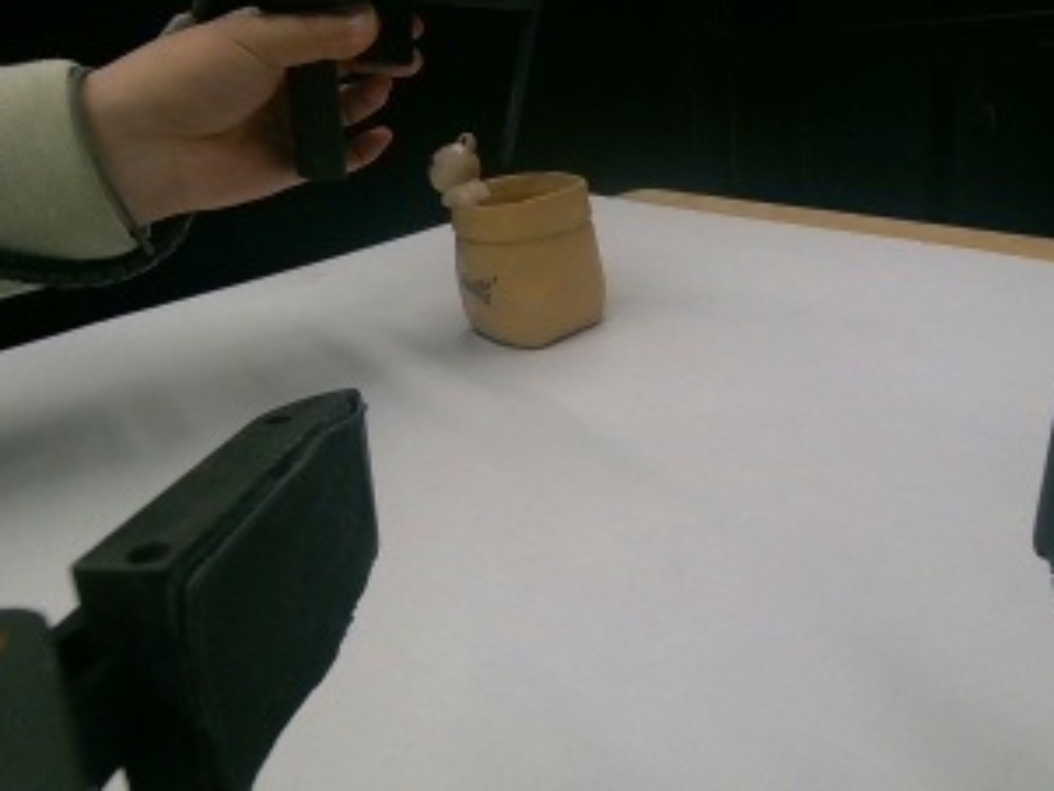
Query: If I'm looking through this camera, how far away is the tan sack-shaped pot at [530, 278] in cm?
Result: 38.4 centimetres
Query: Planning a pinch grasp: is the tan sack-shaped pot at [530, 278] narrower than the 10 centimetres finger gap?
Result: yes
